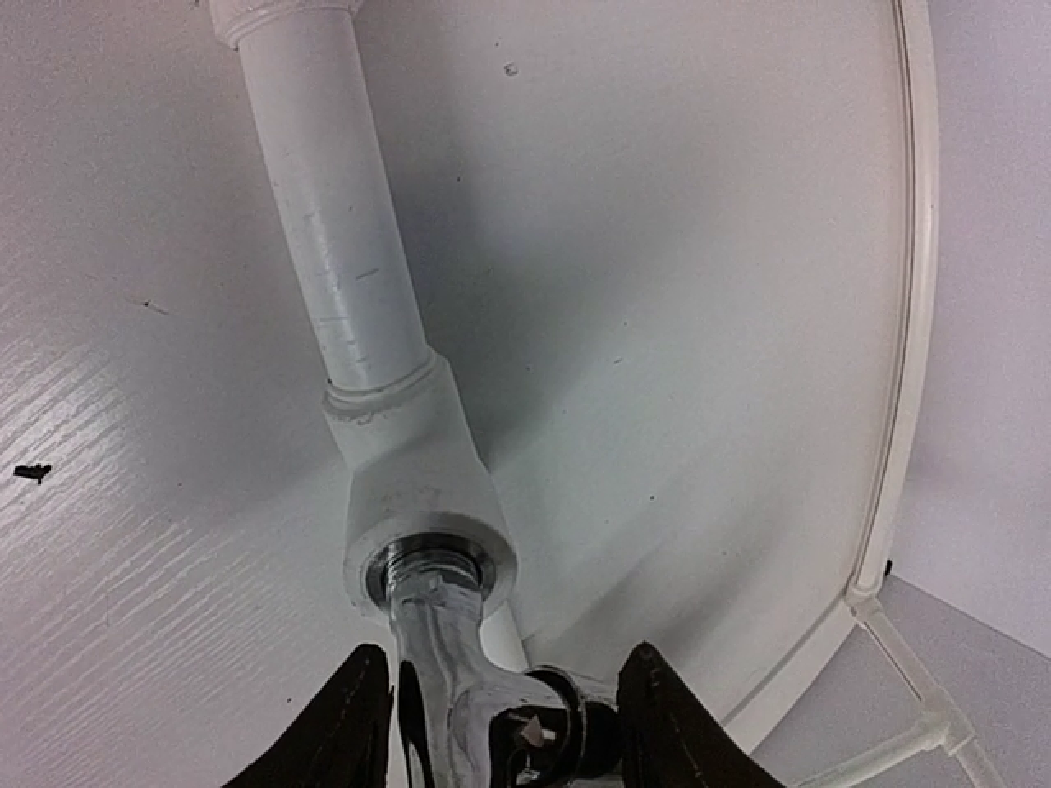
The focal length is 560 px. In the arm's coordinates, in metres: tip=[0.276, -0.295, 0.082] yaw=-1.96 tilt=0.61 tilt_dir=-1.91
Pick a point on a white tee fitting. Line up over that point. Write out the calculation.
White tee fitting: pixel (421, 488)
Going straight down, the gripper lands at: (513, 666)
Gap right in the image: about 0.003 m
Gap up in the image: about 0.016 m
Image right, in the arm's axes = (cos(yaw), sin(yaw)) = (cos(-1.96), sin(-1.96)) = (-0.379, -0.925)
Image up, in the arm's axes = (-sin(yaw), cos(yaw)) = (0.925, -0.379)
Move = gap right * image right + gap up * image up = 0.003 * (-0.379, -0.925) + 0.016 * (0.925, -0.379) = (0.014, -0.009) m
Goal = tip + move = (0.276, -0.295) + (0.014, -0.009) = (0.290, -0.304) m
Length of the move = sqrt(0.014^2 + (-0.009)^2) = 0.017 m
Lined up before the move (within 0.02 m)? 0.017 < 0.02, so yes
